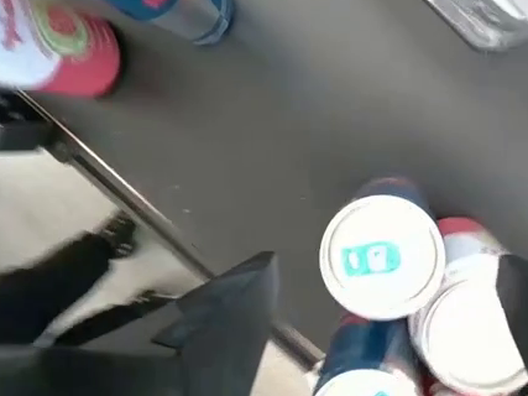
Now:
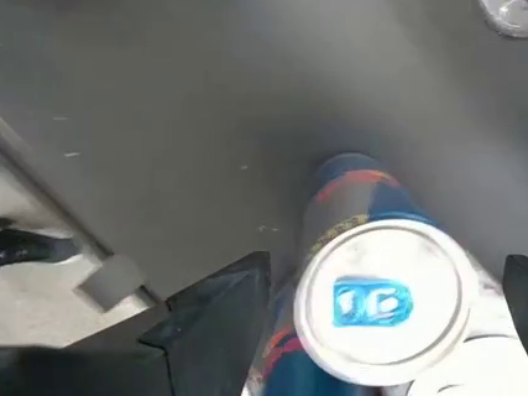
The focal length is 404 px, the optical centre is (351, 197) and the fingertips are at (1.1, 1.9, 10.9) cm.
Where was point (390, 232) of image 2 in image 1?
[374, 206]
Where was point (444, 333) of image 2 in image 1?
[431, 276]
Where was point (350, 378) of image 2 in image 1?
[366, 314]
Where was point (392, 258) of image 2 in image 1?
[380, 224]
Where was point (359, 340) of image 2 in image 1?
[367, 285]
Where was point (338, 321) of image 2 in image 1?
[350, 272]
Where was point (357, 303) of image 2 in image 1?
[361, 259]
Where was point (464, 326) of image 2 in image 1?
[440, 266]
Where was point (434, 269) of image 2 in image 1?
[412, 228]
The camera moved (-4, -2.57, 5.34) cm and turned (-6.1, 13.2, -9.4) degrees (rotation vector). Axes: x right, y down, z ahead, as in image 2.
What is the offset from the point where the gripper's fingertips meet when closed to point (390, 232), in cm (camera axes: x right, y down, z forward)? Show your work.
In image 1: (374, 206)
Lens distortion: small
Without the rotation = (374, 206) rotated by (6.1, -13.2, 9.4) degrees = (282, 159)
Disparity in x = 282 - 390 = -108 px
Pixels from centre = 282 - 351 = -69 px
Depth = (focal length · move right - pixels from centre · move ahead) / disparity = (404 · (-4) - (-69) · 5.34) / (-108) = (-1616 - (-368.46)) / (-108) = -1247.54 / (-108) = 11.6 cm
Right of the camera = (x - centre x) · depth / focal length = (390 - 351) · 11.6 / 404 = 1.1 cm
Down from the camera = (y - centre y) · depth / focal length = (232 - 197) · 11.6 / 404 = 1.0 cm
From the fingertips = (right, down, depth) - fingertips = (1.1, 1.0, 11.6) - (1.1, 1.9, 10.9) = (0.0, -0.9, 0.7) cm
Between the fingers? maybe
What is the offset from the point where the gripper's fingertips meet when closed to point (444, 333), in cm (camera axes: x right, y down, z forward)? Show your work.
In image 1: (431, 276)
Lens distortion: small
Without the rotation = (431, 276) rotated by (6.1, -13.2, 9.4) degrees = (327, 235)
Disparity in x = 327 - 444 = -117 px
Pixels from centre = 327 - 351 = -24 px
Depth = (focal length · move right - pixels from centre · move ahead) / disparity = (404 · (-4) - (-24) · 5.34) / (-117) = (-1616 - (-128.16)) / (-117) = -1487.84 / (-117) = 12.7 cm
Right of the camera = (x - centre x) · depth / focal length = (444 - 351) · 12.7 / 404 = 2.9 cm
Down from the camera = (y - centre y) · depth / focal length = (333 - 197) · 12.7 / 404 = 4.3 cm
From the fingertips = (right, down, depth) - fingertips = (2.9, 4.3, 12.7) - (1.1, 1.9, 10.9) = (1.8, 2.4, 1.8) cm
Between the fingers? no
